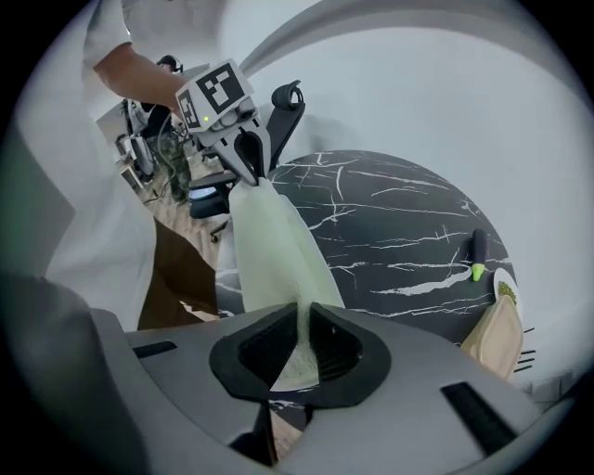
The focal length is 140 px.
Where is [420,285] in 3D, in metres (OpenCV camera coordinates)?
(0.186, 0.077, 0.174)

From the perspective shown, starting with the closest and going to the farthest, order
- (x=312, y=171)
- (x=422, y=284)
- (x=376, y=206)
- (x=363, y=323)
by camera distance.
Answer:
(x=363, y=323), (x=422, y=284), (x=376, y=206), (x=312, y=171)

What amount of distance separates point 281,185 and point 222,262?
9.24 inches

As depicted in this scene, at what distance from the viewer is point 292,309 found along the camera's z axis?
9.5 cm

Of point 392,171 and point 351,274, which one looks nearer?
point 351,274

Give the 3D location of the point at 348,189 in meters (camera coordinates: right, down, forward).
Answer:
(0.114, -0.114, 0.325)

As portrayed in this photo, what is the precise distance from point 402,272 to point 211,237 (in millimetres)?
1341

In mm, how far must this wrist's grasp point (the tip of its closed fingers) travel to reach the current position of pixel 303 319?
16

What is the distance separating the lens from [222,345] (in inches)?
1.77

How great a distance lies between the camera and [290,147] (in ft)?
4.061

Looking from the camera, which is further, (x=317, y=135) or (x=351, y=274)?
(x=317, y=135)

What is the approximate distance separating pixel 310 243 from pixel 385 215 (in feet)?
0.576

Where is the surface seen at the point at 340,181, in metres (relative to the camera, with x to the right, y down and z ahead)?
(0.100, -0.145, 0.349)

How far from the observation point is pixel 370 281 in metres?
0.186

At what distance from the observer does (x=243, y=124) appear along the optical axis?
0.177 meters

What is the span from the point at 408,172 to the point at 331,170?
28.8 cm

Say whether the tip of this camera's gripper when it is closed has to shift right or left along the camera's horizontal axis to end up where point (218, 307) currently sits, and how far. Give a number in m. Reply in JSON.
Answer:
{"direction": "left", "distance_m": 0.112}

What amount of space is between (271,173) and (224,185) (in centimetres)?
38.2

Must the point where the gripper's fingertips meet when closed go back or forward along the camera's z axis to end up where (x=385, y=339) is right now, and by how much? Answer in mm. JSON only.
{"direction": "back", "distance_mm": 56}

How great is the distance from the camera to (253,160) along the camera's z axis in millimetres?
238

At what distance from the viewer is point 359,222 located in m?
0.258

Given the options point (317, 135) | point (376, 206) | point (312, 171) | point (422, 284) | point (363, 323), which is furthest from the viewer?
point (317, 135)

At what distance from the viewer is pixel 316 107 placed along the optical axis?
2.539ft

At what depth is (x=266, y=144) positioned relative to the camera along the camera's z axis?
0.220m

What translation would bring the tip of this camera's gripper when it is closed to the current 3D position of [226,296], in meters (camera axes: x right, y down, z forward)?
(-0.103, 0.035, 0.074)

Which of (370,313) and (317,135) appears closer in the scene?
(370,313)

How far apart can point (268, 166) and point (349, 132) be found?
2.461ft
